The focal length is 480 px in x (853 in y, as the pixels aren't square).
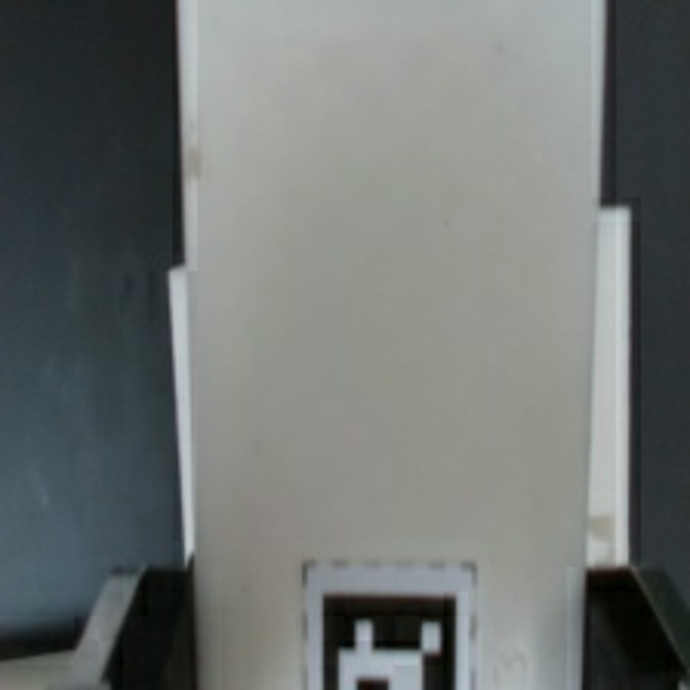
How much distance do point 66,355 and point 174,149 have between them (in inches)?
3.48

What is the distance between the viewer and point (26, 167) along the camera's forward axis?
0.263 metres

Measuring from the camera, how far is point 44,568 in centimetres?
27.8

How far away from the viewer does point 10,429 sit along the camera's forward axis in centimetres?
27.2

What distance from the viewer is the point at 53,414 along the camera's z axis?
0.271 m

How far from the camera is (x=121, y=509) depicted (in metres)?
0.274

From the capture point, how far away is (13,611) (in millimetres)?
280

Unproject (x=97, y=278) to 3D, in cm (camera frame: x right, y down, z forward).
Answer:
(-13.8, -1.9, 26.6)

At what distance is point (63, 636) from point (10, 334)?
10.1 cm

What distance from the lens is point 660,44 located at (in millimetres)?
249

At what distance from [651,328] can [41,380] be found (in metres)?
0.331

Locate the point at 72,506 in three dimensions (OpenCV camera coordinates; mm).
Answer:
(-156, 53, 275)

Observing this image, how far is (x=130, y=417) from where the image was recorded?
27.0cm

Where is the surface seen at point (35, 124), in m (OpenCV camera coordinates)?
(-0.169, -0.065, 0.262)

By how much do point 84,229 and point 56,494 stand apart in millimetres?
86

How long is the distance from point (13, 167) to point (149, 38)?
0.279ft

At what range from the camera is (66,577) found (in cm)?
27.8

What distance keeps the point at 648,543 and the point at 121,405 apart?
29.2 cm
